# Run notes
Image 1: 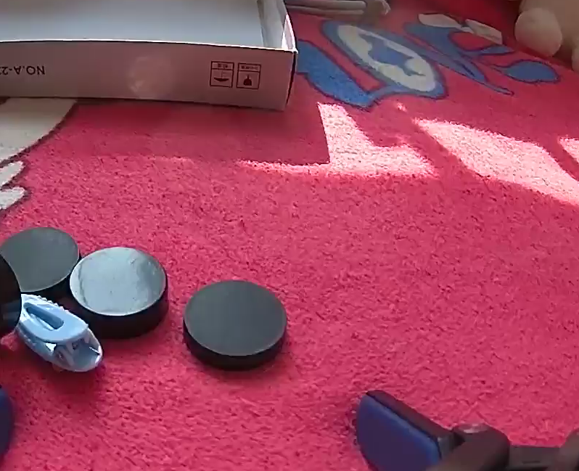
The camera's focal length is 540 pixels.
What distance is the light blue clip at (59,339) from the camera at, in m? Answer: The camera is 0.140 m from the light blue clip at (59,339).
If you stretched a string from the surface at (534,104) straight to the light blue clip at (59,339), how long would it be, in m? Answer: They're about 0.361 m apart.
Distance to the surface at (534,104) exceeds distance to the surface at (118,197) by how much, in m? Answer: About 0.150 m.
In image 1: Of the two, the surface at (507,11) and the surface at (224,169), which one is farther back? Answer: The surface at (507,11) sits farther back.
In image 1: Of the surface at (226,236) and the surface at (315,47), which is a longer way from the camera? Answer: I'd go with the surface at (315,47).
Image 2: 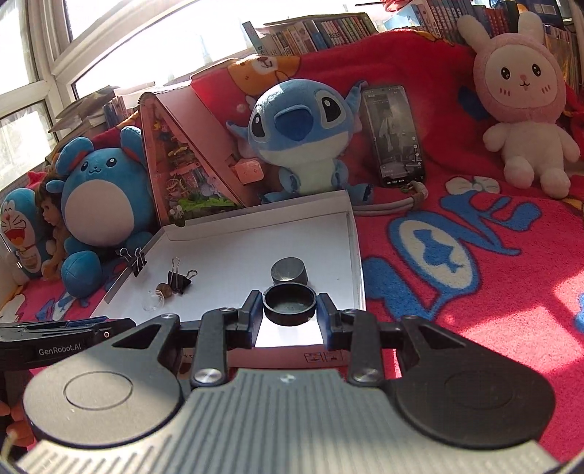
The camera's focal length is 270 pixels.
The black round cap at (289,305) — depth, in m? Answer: About 0.142 m from the camera.
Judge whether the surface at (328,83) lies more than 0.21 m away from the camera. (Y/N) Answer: Y.
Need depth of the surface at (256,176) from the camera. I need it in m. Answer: 0.396 m or so.
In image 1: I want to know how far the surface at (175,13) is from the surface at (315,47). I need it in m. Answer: ~0.118 m
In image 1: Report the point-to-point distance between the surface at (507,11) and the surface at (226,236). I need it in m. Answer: About 0.474 m apart.
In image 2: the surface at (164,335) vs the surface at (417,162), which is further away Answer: The surface at (417,162) is the more distant one.
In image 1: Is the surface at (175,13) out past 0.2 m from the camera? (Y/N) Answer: Y.
